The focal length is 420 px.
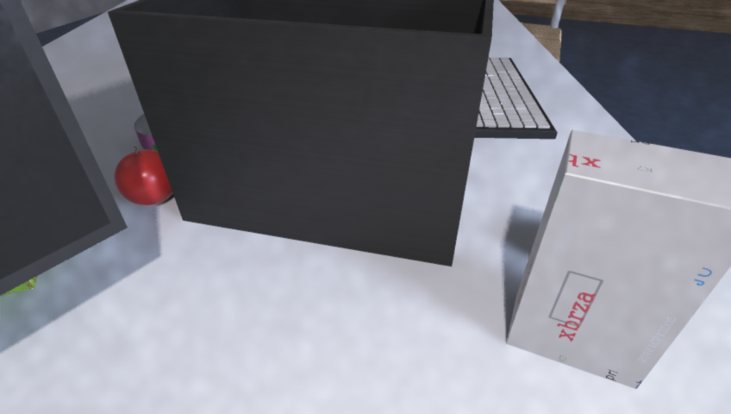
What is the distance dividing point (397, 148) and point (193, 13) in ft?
0.867

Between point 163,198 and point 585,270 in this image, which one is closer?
point 585,270

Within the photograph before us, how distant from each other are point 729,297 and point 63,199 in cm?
54.9

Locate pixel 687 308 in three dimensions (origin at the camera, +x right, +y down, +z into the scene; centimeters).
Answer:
(19.9, 6.3, 26.3)

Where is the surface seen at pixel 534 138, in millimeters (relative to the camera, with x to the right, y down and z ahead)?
(243, -99, 614)

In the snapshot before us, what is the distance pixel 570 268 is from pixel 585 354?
8.6 centimetres

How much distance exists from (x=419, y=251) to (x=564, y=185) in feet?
0.620

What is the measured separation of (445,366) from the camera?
0.336 metres

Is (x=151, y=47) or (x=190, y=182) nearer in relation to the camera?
(x=151, y=47)

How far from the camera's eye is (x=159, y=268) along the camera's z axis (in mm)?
421

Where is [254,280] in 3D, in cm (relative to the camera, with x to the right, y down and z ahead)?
(-10.6, 7.1, 40.8)

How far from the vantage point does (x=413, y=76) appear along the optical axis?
31.2cm

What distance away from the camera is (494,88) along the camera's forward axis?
2.355ft

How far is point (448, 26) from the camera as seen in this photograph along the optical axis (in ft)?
1.533

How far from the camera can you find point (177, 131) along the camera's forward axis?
40.0cm

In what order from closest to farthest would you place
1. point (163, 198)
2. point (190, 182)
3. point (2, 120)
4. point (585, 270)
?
point (2, 120) < point (585, 270) < point (190, 182) < point (163, 198)

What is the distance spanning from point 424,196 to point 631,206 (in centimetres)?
16.8

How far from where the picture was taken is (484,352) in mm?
346

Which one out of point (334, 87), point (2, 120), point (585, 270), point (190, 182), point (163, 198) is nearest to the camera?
point (2, 120)

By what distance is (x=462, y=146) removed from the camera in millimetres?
337

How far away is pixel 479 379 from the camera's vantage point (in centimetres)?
32.8

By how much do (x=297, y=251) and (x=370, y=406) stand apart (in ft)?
0.583
